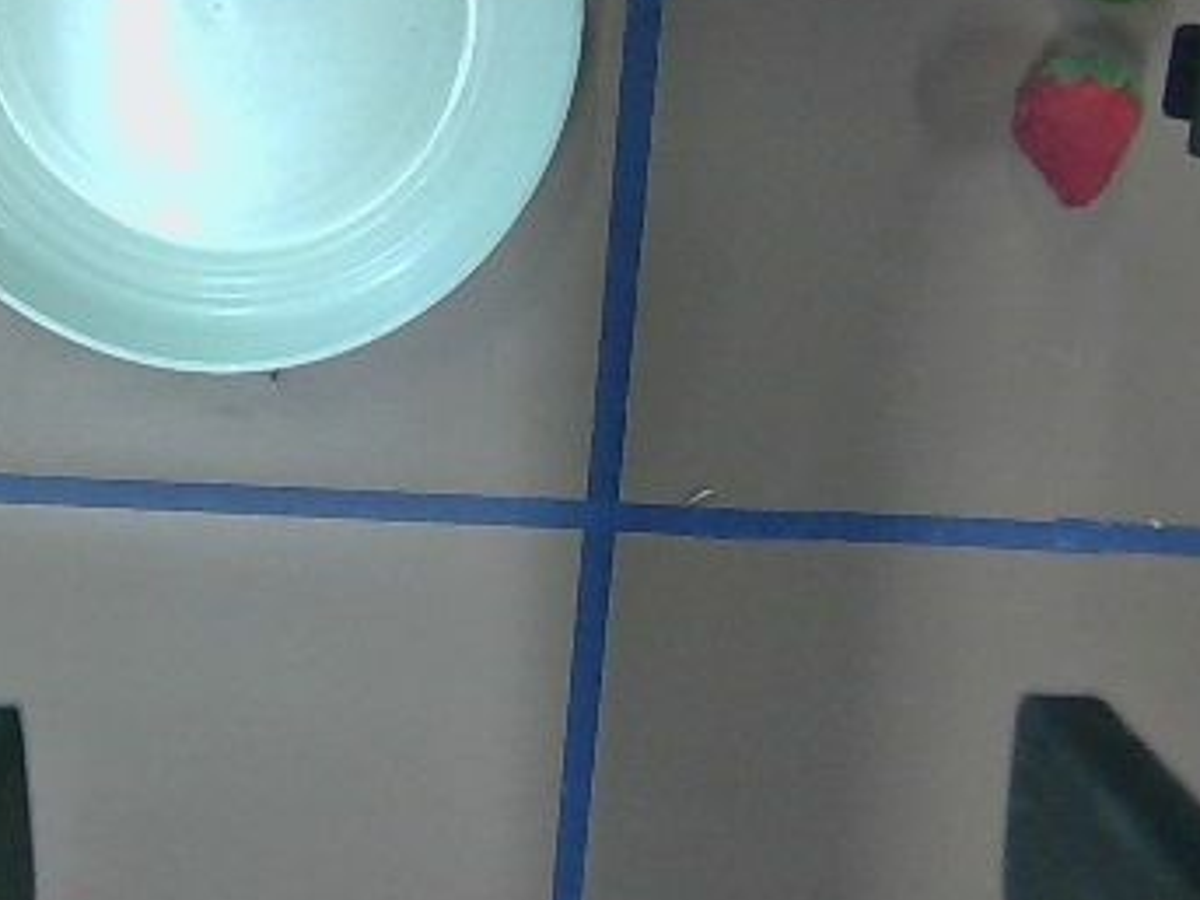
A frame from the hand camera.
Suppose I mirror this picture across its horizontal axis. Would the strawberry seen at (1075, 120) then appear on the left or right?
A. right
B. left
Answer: A
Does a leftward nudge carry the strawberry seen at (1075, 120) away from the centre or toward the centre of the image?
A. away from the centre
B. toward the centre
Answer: B
